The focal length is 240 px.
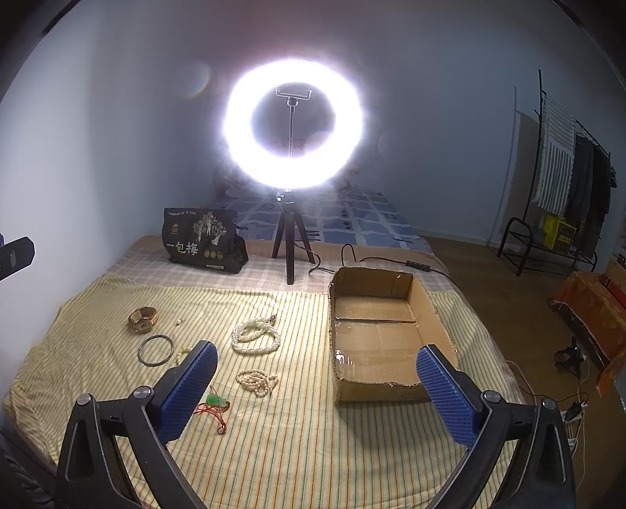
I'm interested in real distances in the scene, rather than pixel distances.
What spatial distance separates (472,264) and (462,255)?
5.00 inches

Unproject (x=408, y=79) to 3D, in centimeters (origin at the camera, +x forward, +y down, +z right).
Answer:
(122.7, -139.7, 67.5)

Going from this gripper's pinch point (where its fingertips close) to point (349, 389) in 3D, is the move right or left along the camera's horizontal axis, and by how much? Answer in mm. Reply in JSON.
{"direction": "right", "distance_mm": 39}

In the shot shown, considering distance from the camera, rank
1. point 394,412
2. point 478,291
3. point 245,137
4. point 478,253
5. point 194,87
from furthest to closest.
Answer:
point 478,253 > point 478,291 > point 194,87 > point 245,137 > point 394,412

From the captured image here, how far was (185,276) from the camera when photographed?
20.44 inches

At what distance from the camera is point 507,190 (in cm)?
153.1

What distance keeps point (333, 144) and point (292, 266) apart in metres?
0.278

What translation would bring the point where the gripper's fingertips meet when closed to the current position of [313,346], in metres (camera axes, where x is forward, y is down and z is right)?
(0.242, 0.081, -0.003)

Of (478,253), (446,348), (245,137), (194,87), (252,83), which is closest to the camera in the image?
(446,348)

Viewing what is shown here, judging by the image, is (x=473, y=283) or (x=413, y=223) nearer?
(x=473, y=283)

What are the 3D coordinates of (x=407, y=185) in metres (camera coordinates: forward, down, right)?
(1.657, -0.665, 0.707)

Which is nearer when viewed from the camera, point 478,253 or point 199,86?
point 199,86

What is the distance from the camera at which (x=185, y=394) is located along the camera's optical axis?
0.073 meters

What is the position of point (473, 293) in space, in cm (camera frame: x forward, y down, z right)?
(115.5, 12.0, 90.2)

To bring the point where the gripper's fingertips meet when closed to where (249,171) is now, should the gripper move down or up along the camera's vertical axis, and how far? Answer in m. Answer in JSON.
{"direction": "up", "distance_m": 0.244}

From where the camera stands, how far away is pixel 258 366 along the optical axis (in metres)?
0.330

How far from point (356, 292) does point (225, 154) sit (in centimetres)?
109.2

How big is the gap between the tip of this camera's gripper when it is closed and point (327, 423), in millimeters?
199

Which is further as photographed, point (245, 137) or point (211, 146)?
point (211, 146)

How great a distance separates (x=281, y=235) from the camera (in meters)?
0.588

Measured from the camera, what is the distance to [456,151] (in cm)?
146.9

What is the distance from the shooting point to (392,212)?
1.186m

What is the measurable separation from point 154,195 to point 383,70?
1665mm

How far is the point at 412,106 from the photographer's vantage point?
134.0cm

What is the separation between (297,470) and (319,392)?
0.116 m

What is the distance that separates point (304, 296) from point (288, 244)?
0.125 m

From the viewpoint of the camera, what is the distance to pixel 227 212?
0.507 metres
